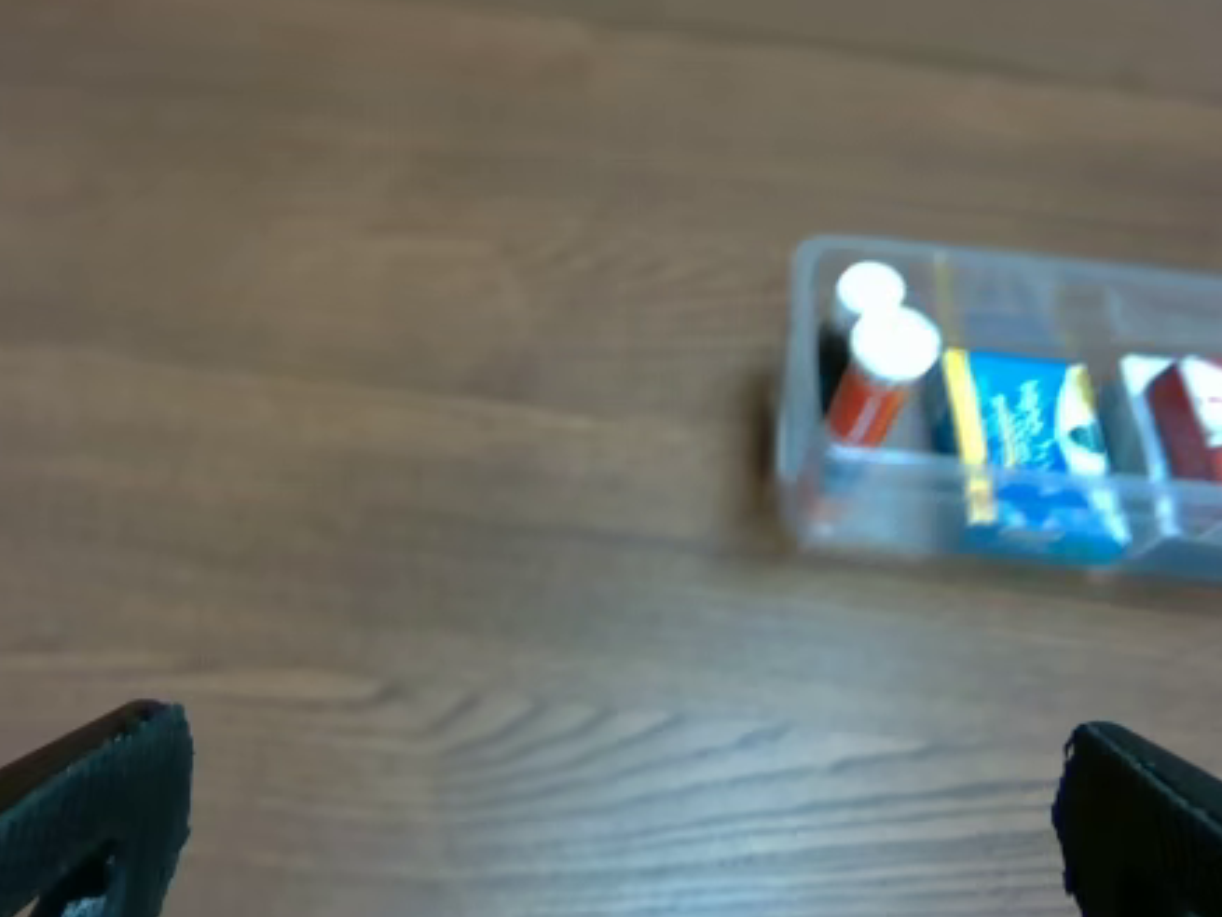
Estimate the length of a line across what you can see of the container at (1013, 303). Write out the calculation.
Actual size: about 15.4 cm
Edges: (1130, 572), (1160, 272)
Size in the image = sqrt((1160 - 1130)^2 + (572 - 272)^2) = 301 px
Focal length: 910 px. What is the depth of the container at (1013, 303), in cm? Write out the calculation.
Depth = focal length * actual size / size in the image = 910 * 15.4 / 301 = 46.6 cm
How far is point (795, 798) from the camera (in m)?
0.40
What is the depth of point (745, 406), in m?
0.52
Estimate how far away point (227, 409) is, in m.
0.49
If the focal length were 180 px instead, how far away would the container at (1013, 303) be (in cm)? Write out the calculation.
Depth = focal length * actual size / size in the image = 180 * 15.4 / 301 = 9.2 cm
